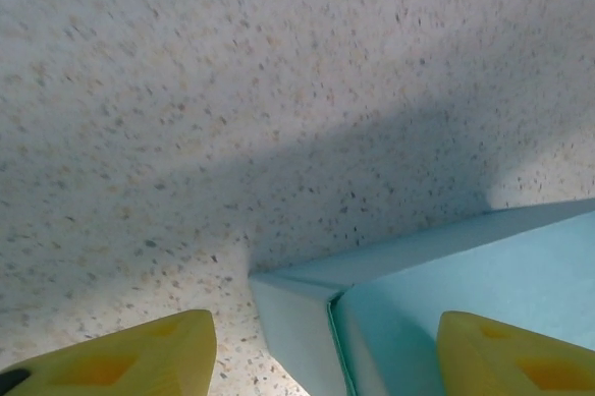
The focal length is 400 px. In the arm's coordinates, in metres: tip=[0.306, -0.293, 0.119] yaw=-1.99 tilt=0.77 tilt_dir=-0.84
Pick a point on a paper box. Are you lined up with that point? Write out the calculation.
Paper box: at (556, 270)
Going straight down, the gripper lands at: (294, 320)
Gap right in the picture ≈ 0.077 m
Gap up in the picture ≈ 0.014 m
Picture right, in the arm's axes = (cos(yaw), sin(yaw)) = (cos(-1.99), sin(-1.99)) = (-0.407, -0.913)
Picture up, in the arm's axes = (-sin(yaw), cos(yaw)) = (0.913, -0.407)
Move = gap right × picture right + gap up × picture up = 0.077 × (-0.407, -0.913) + 0.014 × (0.913, -0.407) = (-0.019, -0.076) m
Goal = tip + move = (0.306, -0.293) + (-0.019, -0.076) = (0.287, -0.369) m
Distance to move = √((-0.019)² + (-0.076)²) = 0.078 m
Lined up (within 0.02 m)? 0.078 ≥ 0.02, so no
